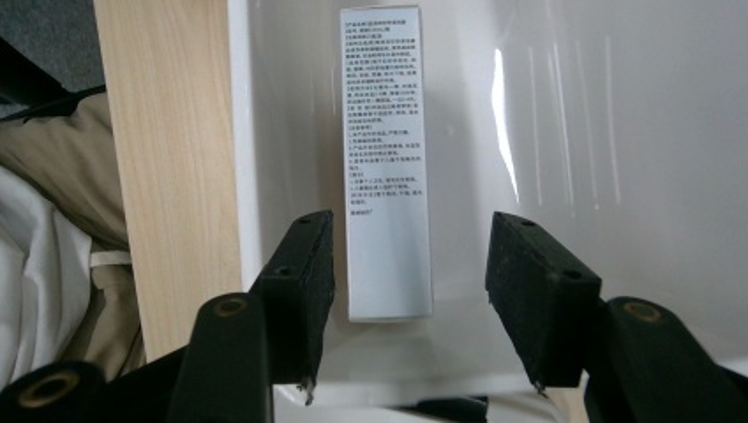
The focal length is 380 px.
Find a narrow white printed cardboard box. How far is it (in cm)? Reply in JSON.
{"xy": [380, 30], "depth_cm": 15.9}
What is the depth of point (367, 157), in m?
0.16
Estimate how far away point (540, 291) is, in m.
0.07
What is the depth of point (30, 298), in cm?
30.1
